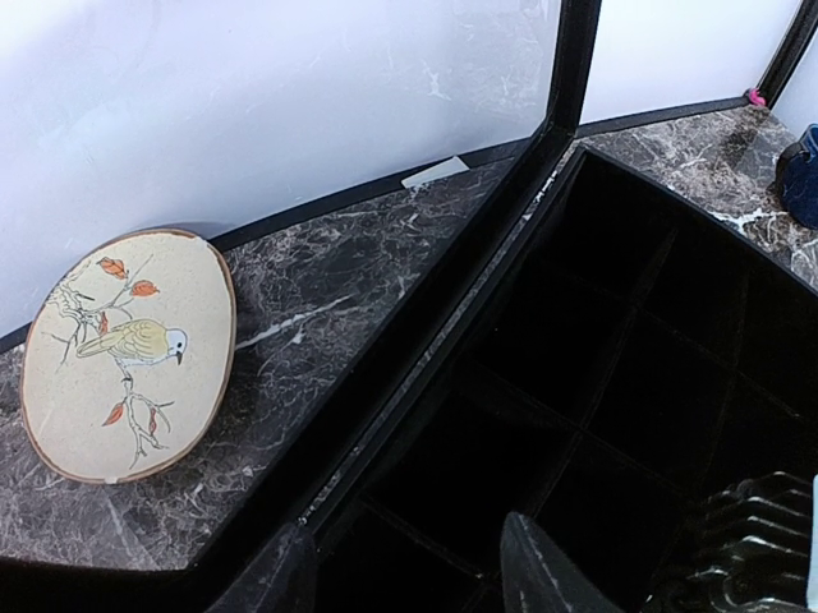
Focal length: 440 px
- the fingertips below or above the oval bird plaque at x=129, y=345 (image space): Below.
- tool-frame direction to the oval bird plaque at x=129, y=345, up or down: Down.
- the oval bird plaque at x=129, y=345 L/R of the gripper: Left.
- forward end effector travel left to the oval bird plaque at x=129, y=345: 18.1 centimeters.
